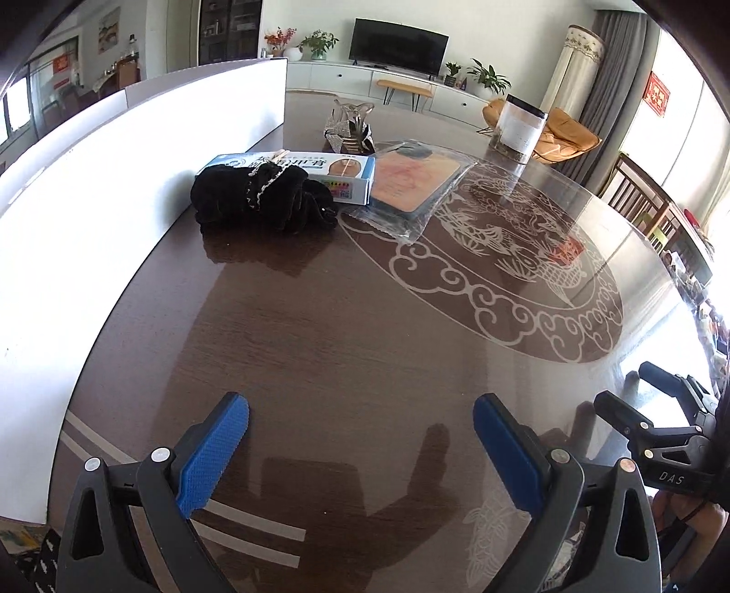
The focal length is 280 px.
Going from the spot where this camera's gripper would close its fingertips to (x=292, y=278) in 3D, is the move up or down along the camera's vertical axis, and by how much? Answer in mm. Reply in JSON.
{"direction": "up", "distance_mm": 59}

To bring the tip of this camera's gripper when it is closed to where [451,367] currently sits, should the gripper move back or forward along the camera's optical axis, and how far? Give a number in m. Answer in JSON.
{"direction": "forward", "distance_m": 0.025}

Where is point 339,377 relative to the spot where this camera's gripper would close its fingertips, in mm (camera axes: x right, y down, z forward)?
(-9, -4, 13)

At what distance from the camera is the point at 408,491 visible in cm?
11.4

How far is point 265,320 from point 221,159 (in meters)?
0.173

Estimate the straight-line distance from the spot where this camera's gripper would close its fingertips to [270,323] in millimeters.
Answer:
63

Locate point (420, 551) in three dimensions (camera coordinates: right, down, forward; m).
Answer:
(0.030, 0.111, 0.097)

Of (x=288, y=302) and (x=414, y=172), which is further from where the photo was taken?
(x=414, y=172)

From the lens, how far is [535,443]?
0.075 meters

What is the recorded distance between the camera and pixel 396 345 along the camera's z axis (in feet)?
0.521

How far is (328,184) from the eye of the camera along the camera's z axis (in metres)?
0.194

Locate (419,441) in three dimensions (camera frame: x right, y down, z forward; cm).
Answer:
(3.1, 6.2, 12.9)

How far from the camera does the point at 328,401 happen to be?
135mm

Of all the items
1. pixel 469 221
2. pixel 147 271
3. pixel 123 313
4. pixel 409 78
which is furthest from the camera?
pixel 409 78

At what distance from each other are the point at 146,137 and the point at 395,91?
9.421ft

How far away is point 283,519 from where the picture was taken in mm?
99

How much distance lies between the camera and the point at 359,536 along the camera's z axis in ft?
0.325

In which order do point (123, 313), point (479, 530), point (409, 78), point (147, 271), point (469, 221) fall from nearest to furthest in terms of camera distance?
point (479, 530)
point (123, 313)
point (147, 271)
point (469, 221)
point (409, 78)

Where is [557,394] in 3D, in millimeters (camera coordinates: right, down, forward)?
(139, 54, 154)

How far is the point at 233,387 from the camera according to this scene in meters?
0.130

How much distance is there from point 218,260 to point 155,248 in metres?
0.063

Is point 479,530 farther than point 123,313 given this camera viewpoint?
No

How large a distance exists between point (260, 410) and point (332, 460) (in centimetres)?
4.2

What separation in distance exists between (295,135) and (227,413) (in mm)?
356

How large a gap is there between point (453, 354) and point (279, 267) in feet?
0.404

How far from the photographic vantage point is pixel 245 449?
11.5 cm

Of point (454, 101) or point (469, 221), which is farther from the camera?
point (454, 101)
